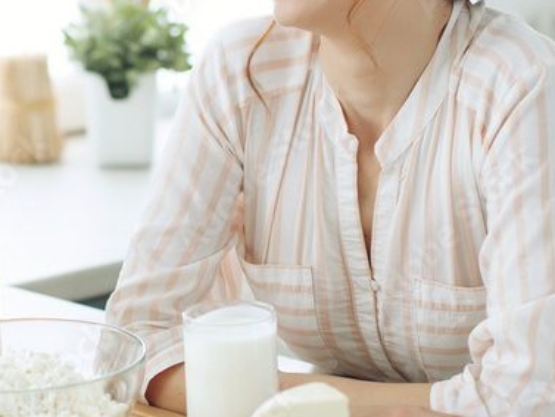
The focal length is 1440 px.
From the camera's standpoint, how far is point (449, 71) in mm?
1506

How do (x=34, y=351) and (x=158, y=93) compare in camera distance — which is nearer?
(x=34, y=351)

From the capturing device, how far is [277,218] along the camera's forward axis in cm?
158

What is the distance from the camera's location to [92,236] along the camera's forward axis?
2.14m

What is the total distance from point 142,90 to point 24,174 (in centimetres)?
26

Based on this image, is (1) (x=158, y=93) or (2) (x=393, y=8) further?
(1) (x=158, y=93)

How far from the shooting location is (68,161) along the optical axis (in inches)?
106

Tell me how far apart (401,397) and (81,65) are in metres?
1.37

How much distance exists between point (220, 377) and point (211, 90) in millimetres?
454

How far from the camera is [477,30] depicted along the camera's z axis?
1.53 meters

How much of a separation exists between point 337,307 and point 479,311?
159 millimetres

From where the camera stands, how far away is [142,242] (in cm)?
154

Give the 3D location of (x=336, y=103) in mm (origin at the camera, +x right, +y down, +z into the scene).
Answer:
(62, -111, 1556)

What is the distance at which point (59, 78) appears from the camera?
2873mm

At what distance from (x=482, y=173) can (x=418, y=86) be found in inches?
4.9

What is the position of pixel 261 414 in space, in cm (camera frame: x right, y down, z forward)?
(-1, 15, 107)

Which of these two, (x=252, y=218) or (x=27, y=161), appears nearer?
(x=252, y=218)

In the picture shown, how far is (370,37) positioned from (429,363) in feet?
1.14

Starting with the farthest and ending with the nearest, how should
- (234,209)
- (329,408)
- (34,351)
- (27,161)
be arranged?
(27,161)
(234,209)
(34,351)
(329,408)

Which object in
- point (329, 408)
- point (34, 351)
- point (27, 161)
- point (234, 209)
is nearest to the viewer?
point (329, 408)

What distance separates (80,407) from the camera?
1179mm

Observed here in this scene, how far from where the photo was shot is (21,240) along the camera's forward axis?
2.09m

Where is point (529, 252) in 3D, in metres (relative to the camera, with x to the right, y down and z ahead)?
(0.23, 0.04, 1.37)
